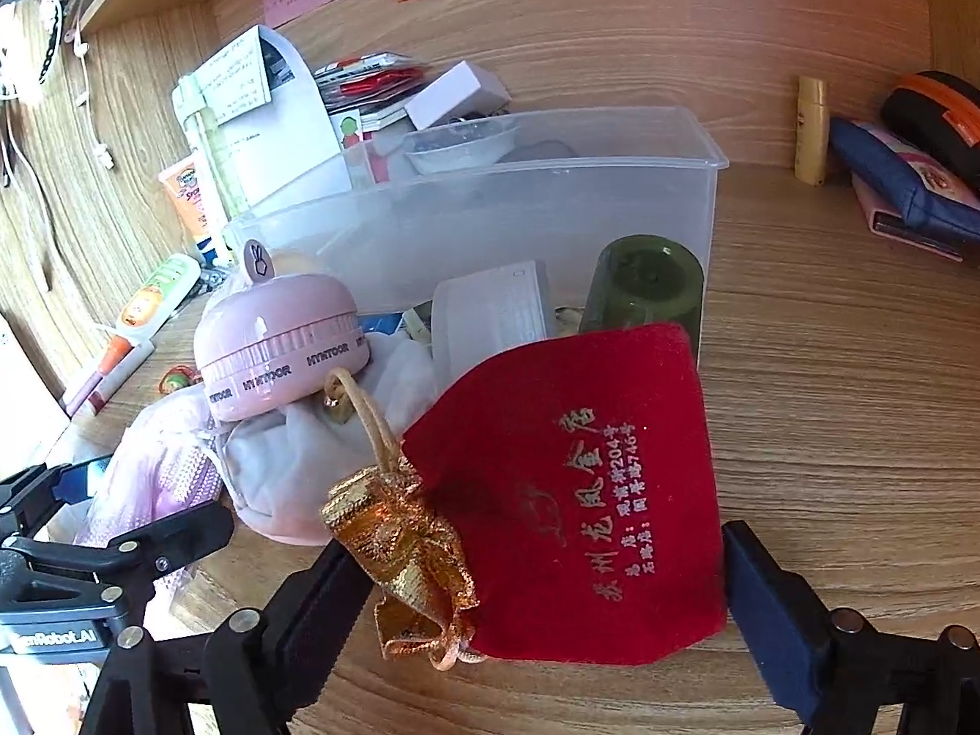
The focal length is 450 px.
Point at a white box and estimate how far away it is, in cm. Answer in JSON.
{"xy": [466, 90], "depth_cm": 30.8}
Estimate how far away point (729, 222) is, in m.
0.267
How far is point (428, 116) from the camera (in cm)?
32.7
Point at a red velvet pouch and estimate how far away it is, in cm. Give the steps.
Position in the image: (568, 463)
Edges: (451, 523), (714, 483)
Size in the image = √((714 - 451)² + (523 - 483)²) = 266 px
Actual size ≈ 5.8 cm
Distance from the camera = focal length · actual size / size in the image = 450 · 5.8 / 266 = 9.8 cm
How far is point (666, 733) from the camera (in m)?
0.083
